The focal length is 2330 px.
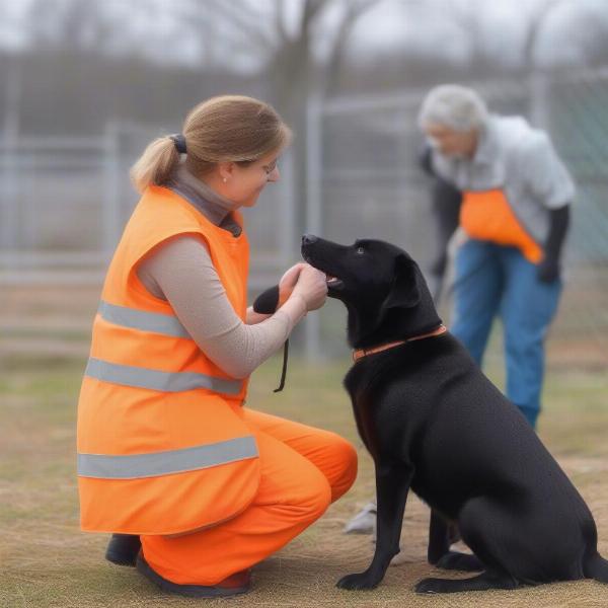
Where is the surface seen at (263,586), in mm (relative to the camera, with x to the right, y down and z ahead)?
(-122, 858, 7094)

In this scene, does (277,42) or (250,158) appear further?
(277,42)

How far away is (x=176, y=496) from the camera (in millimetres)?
6562

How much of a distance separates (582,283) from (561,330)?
0.51 meters

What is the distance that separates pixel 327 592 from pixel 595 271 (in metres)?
10.9

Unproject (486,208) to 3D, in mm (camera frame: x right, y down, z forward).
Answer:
(827, -433, 10547)

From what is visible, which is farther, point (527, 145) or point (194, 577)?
point (527, 145)

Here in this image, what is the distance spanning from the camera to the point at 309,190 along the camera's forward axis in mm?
19781

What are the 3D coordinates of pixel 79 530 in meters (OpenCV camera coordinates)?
(-0.84, 0.85, 8.76)

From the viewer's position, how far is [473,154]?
1061 cm

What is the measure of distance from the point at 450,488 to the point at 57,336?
17480mm

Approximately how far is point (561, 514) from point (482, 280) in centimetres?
451

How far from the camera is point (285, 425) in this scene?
761 cm

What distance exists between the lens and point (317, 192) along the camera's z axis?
64.5 ft

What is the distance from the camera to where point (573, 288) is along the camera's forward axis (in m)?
17.5

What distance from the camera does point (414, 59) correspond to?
27.9 metres

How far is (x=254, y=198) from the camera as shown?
23.2 ft

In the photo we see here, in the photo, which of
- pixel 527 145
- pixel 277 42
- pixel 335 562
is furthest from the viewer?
pixel 277 42

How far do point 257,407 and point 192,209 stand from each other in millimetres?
8175

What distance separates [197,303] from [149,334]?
0.69ft

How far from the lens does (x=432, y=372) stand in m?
6.92

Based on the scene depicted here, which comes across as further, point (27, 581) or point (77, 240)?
point (77, 240)

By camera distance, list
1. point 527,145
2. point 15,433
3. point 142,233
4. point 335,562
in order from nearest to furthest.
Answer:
point 142,233, point 335,562, point 527,145, point 15,433
